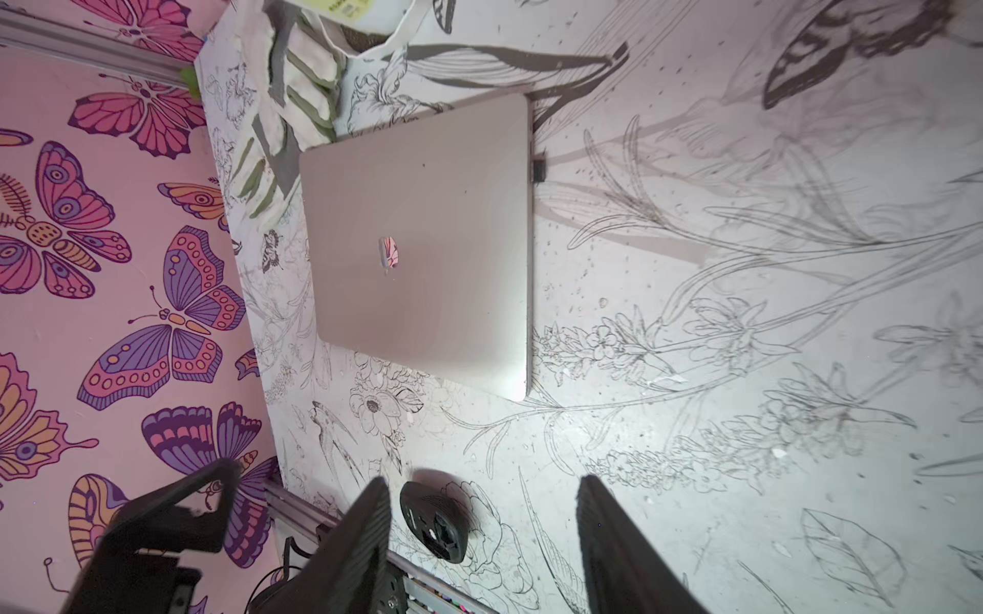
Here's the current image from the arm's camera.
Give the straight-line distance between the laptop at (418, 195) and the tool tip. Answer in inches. 10 inches.
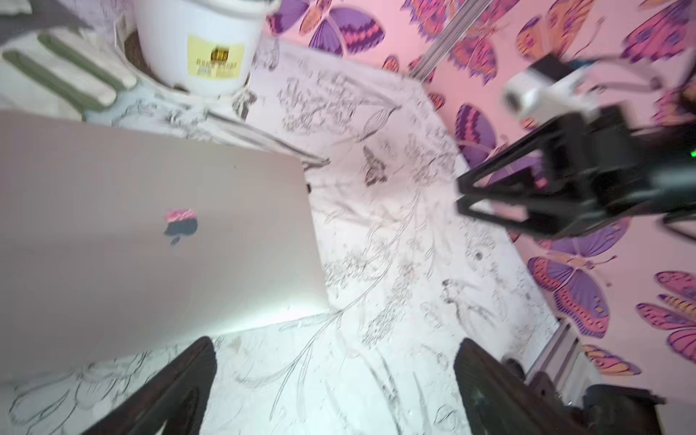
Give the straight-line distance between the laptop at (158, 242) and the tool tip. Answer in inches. 9 inches.
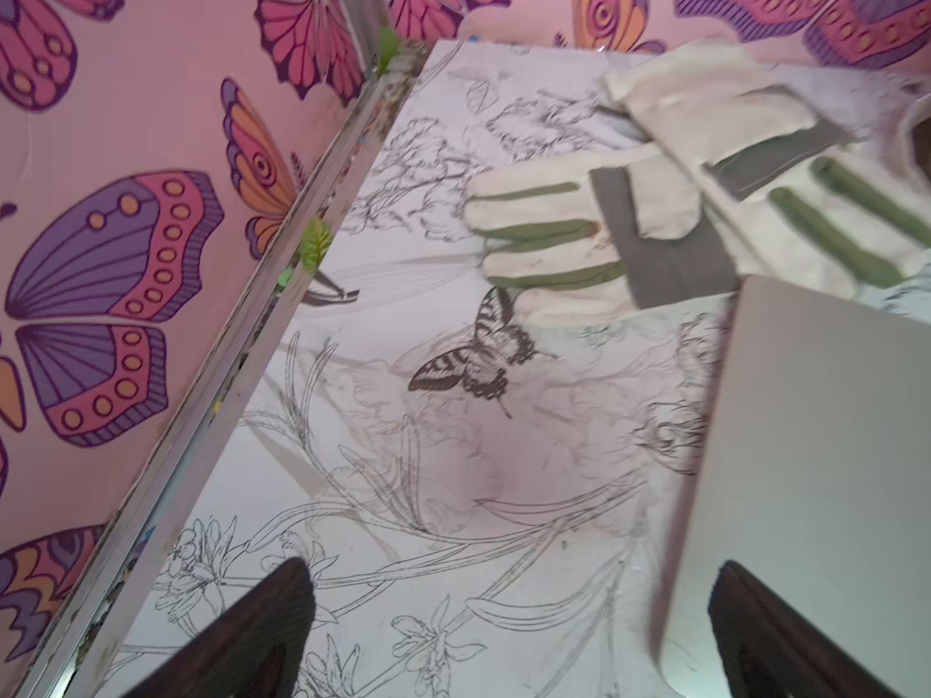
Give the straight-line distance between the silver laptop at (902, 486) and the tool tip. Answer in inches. 9 inches.
